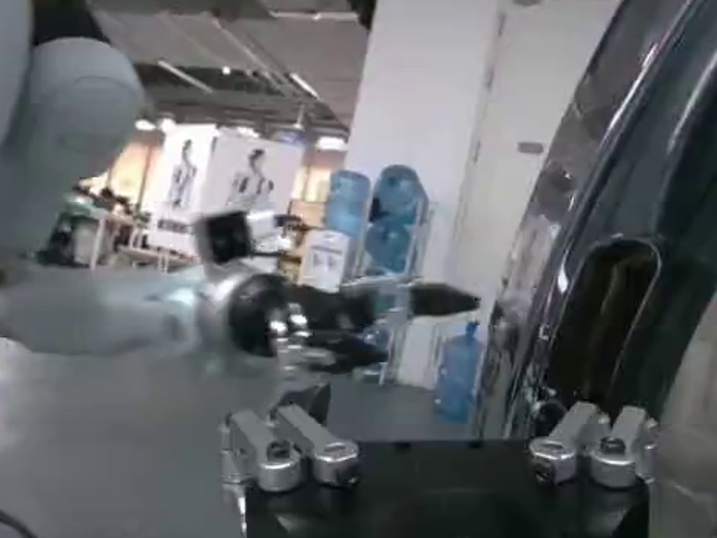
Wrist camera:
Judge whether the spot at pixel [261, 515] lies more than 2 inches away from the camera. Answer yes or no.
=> Yes.
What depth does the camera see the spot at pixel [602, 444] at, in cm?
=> The camera sees the spot at pixel [602, 444] at a depth of 13.6 centimetres.
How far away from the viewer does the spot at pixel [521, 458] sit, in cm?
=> The range from the camera to the spot at pixel [521, 458] is 14.1 centimetres.
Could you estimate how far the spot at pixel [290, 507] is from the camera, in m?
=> The z-distance from the camera to the spot at pixel [290, 507] is 0.127 metres.
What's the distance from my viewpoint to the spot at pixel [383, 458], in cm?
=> The camera sees the spot at pixel [383, 458] at a depth of 14.4 centimetres.
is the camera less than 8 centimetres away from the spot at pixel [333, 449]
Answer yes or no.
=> No.
